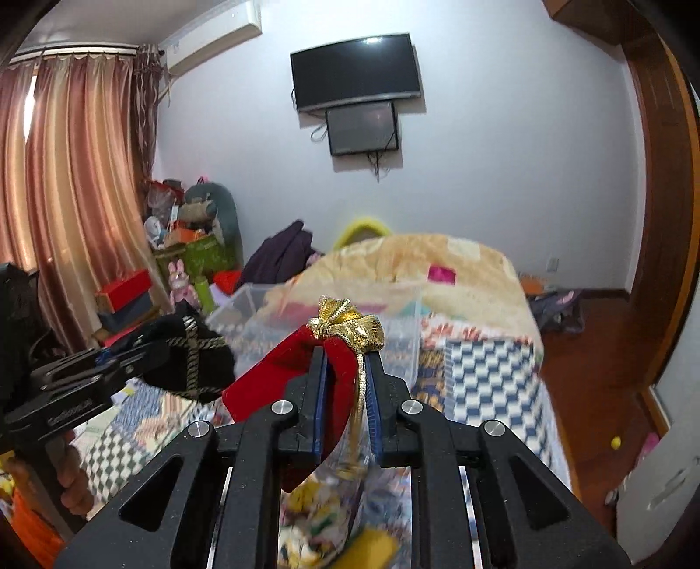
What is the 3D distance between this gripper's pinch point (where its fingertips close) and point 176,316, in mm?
135

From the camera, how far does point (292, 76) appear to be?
123.6 cm

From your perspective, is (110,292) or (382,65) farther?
(382,65)

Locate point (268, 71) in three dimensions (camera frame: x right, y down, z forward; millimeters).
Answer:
(-481, -1431, 1293)

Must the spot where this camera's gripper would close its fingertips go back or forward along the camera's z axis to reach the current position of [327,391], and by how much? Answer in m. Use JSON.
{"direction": "back", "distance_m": 0.035}

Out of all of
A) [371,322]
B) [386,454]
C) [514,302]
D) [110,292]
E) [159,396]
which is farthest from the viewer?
[110,292]

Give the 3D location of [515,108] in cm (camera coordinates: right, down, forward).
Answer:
(101.0, -105.6, 106.3)

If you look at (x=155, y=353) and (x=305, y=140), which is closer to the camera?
(x=155, y=353)

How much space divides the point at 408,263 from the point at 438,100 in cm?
111.2

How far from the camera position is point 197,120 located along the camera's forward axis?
60.24 inches

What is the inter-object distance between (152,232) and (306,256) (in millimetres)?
1408

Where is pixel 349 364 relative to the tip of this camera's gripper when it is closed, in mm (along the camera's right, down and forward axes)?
(2, -6, -22)

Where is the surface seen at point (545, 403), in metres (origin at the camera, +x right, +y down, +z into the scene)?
(0.229, 0.127, 0.220)

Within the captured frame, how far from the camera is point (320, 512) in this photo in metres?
0.152

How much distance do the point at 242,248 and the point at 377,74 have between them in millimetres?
1512

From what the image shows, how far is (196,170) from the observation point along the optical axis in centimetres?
171.0

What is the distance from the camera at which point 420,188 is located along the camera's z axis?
1.454m

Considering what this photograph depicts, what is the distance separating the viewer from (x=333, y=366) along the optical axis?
107 mm

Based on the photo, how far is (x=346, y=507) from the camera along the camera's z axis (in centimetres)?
16.3

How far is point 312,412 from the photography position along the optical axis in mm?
74

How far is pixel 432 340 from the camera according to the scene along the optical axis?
1.106 feet

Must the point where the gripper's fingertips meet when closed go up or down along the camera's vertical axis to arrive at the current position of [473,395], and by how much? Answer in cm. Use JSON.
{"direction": "down", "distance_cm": 7.3}

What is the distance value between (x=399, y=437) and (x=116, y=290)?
125.7 cm

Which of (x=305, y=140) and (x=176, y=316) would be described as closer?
(x=176, y=316)

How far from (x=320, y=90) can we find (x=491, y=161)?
1075mm

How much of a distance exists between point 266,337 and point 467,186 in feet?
4.779

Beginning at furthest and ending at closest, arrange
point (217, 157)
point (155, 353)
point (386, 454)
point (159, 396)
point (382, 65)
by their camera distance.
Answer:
1. point (217, 157)
2. point (382, 65)
3. point (159, 396)
4. point (155, 353)
5. point (386, 454)
